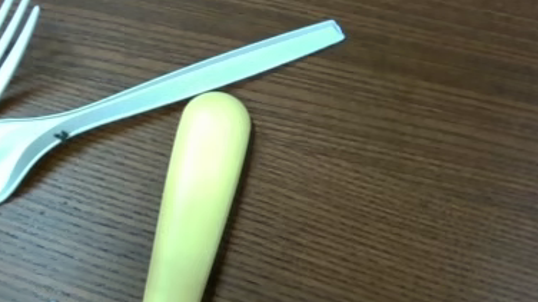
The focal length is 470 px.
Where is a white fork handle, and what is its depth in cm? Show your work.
Pixel: (275, 52)
Edges: (50, 129), (340, 29)
Size in the image = sqrt((340 - 50)^2 + (129 - 29)^2) = 307 px
Physical size: about 10.5 cm
Distance = focal length * physical size / size in the image = 470 * 10.5 / 307 = 16.1 cm
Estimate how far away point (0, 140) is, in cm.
14.7
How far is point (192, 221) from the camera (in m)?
0.14
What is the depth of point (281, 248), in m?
0.14
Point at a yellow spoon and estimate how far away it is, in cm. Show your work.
Pixel: (213, 128)
Edges: (151, 259), (207, 272)
Size in the image = sqrt((207 - 151)^2 + (272 - 259)^2) = 57 px
Physical size: about 1.7 cm
Distance = focal length * physical size / size in the image = 470 * 1.7 / 57 = 14.0 cm
